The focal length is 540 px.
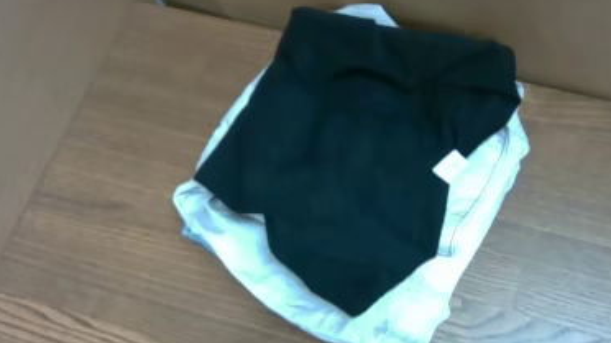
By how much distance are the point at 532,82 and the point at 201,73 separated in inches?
14.90

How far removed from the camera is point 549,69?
549mm

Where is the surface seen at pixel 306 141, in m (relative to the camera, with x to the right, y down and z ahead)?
(0.002, -0.025, 0.476)

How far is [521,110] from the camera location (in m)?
0.567

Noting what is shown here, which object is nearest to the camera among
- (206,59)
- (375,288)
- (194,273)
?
(375,288)

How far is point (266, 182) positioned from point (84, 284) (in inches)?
9.51

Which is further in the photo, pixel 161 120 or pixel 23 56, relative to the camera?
pixel 161 120

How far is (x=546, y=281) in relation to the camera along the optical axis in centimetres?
48.5

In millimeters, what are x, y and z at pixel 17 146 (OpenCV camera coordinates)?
(-293, -23, 581)

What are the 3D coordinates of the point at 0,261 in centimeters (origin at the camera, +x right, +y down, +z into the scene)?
(-31.8, 9.7, 58.6)

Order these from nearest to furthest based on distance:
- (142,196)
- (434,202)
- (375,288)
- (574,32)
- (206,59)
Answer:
(375,288), (434,202), (574,32), (142,196), (206,59)

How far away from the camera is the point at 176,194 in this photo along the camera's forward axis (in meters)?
0.532

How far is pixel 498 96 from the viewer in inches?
18.40

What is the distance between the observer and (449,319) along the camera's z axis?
486 millimetres

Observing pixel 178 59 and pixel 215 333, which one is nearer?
pixel 215 333

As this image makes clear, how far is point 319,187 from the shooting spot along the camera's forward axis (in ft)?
1.466

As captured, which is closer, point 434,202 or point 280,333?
point 434,202

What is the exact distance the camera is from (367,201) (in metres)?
0.437

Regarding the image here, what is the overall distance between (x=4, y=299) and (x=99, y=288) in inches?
3.95

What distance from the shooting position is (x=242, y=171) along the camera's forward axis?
0.474 metres

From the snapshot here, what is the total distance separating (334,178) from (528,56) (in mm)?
258

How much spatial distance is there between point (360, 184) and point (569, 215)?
0.229 meters

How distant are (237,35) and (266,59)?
53 millimetres
